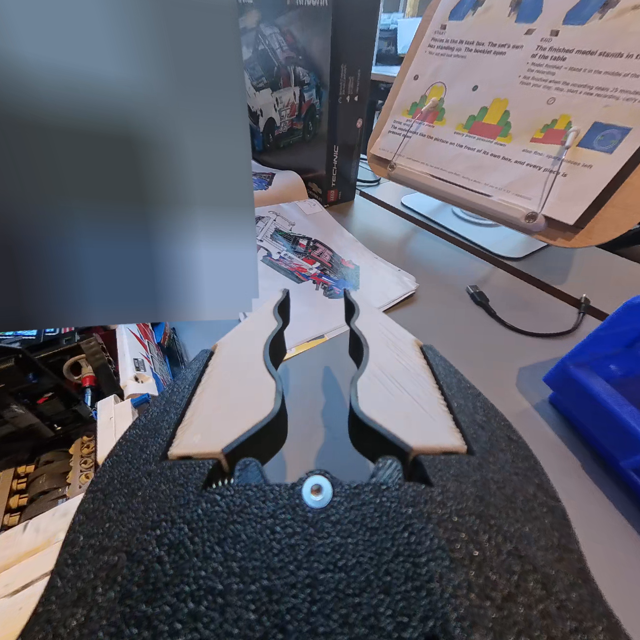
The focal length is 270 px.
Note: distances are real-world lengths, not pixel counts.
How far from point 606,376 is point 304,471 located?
0.258 meters

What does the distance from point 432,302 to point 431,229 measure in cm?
17.7

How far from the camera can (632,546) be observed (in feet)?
0.521

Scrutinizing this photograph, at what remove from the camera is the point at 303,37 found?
34.8cm

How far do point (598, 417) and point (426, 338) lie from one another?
0.127 meters

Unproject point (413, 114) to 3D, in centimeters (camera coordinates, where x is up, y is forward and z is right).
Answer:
(28.8, 37.7, 13.1)

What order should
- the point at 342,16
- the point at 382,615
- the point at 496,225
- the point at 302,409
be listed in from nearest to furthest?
the point at 382,615
the point at 302,409
the point at 342,16
the point at 496,225

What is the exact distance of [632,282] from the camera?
0.342m

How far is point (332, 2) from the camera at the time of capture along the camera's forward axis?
29.2 cm

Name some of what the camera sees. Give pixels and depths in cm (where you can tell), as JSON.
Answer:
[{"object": "open instruction booklet", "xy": [346, 242], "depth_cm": 37.9}, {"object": "grey table", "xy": [485, 346], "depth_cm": 26.1}, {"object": "blue bin", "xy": [606, 381]}, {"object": "partly built lego car", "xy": [69, 398], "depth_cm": 13.0}]

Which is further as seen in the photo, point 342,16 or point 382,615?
point 342,16

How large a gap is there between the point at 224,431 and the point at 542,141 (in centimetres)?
41.3

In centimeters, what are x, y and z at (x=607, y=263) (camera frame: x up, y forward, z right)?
(7.8, 36.9, 39.5)

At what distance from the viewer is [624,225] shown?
261 millimetres

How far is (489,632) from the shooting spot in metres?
0.037

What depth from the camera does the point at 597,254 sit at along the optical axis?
1.262 ft

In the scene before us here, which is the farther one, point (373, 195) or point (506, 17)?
point (373, 195)

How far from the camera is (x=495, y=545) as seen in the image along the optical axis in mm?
45
